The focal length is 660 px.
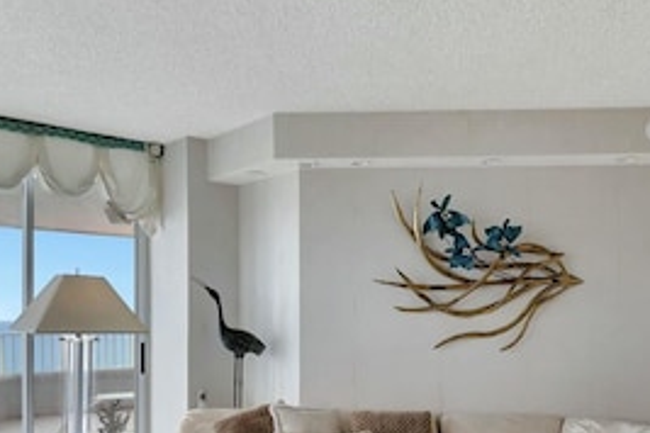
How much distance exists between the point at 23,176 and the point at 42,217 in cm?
40

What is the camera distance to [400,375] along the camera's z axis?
3952 mm

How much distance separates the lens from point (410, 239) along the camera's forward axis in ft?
13.4

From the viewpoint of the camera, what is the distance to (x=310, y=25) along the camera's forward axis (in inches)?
114

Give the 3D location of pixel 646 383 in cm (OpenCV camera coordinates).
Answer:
(191, 100, 372)

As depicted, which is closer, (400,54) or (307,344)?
(400,54)

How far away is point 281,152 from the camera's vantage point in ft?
13.2

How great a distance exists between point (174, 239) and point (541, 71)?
2.56 m

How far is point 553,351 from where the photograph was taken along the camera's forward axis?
3833 millimetres

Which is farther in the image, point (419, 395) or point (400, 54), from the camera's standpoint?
point (419, 395)

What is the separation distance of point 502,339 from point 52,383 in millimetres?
3561

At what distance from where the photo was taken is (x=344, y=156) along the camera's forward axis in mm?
4028

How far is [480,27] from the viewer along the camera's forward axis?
288cm

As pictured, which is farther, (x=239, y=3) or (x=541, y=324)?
(x=541, y=324)

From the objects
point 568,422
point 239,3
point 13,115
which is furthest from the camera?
point 13,115

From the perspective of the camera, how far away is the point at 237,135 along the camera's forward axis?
4433 mm

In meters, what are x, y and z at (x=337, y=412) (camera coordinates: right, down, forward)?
(0.07, 1.11, 3.55)

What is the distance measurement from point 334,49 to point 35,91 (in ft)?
5.48

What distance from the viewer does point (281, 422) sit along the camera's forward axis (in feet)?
11.5

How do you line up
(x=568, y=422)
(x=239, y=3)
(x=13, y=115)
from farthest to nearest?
(x=13, y=115) → (x=568, y=422) → (x=239, y=3)

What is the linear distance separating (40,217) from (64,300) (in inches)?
50.9

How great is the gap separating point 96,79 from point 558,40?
87.5 inches

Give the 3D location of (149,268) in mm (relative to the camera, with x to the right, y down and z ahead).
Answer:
(-1232, 406, 4721)
